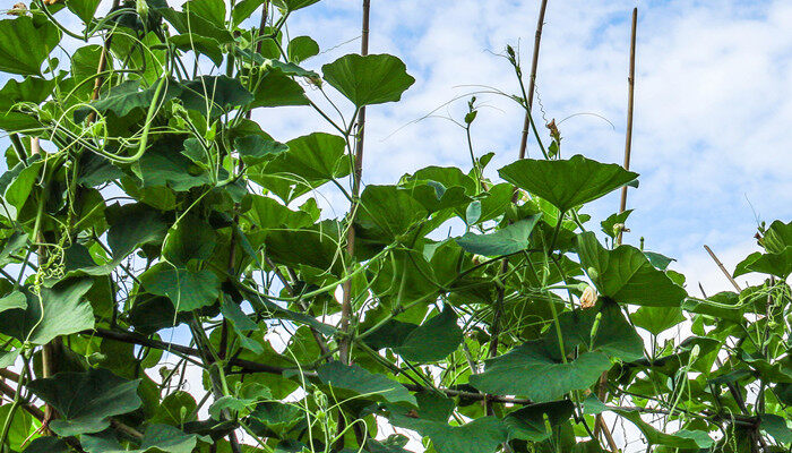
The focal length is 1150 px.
Looking at the bamboo stake at <628, 112> and the green leaf at <539, 373>, what sits nearer the lens is the green leaf.
Measured in 3D, the distance from the bamboo stake at <628, 112> to the green leaf at <539, 373> is 3 feet.
